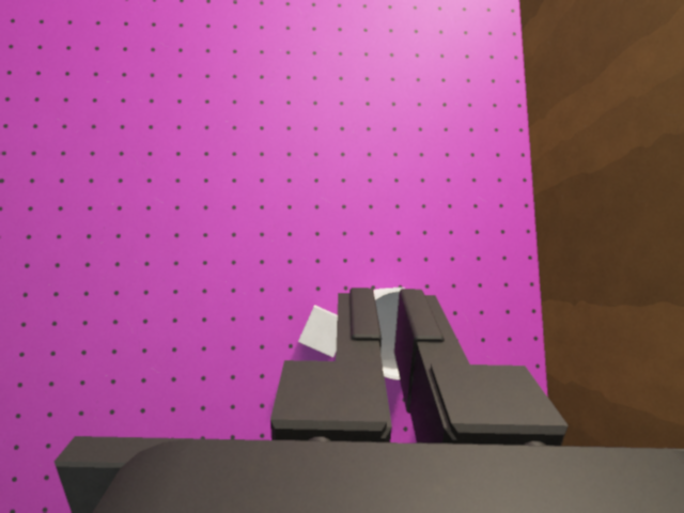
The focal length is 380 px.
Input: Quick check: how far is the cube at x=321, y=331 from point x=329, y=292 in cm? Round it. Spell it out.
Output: Six centimetres
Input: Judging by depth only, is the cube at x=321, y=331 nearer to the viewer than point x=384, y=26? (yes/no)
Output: Yes
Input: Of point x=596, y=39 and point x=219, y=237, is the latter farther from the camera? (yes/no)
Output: No
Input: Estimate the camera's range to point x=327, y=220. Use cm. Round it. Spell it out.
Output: Forty-five centimetres
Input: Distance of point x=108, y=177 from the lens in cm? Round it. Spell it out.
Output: Forty-four centimetres
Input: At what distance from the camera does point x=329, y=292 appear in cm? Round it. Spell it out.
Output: Forty-four centimetres
